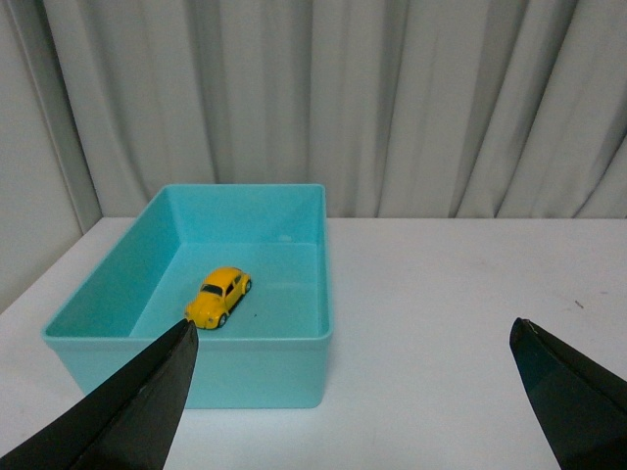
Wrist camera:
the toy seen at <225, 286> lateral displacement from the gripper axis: 4.3 in to the left
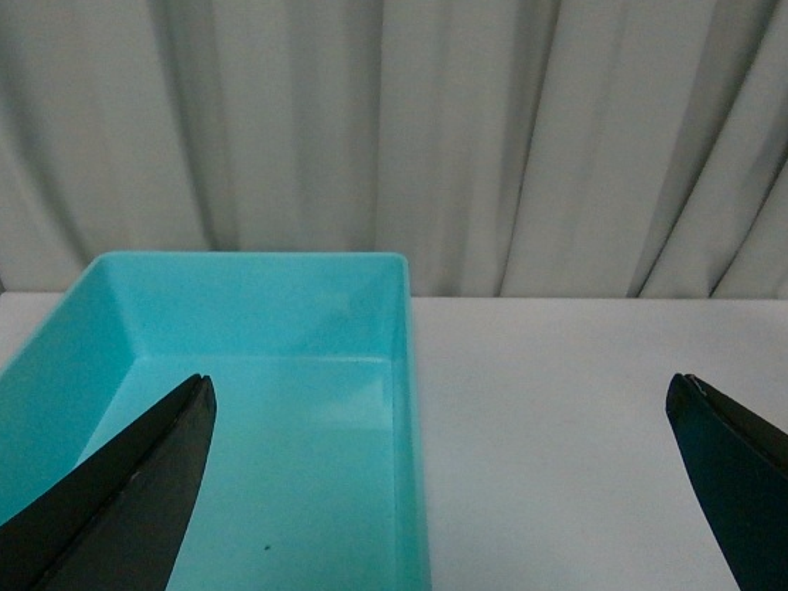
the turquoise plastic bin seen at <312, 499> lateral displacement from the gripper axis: 2.2 in to the left
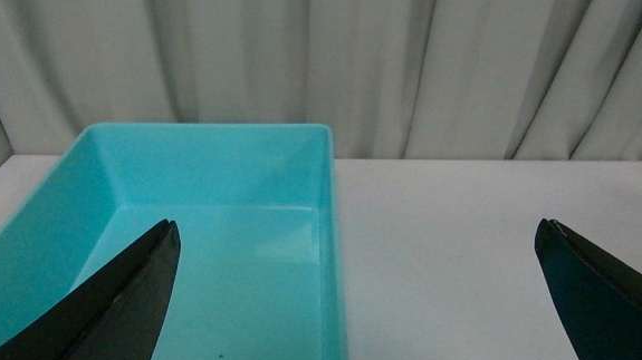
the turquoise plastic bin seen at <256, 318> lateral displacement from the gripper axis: 2.2 in to the left
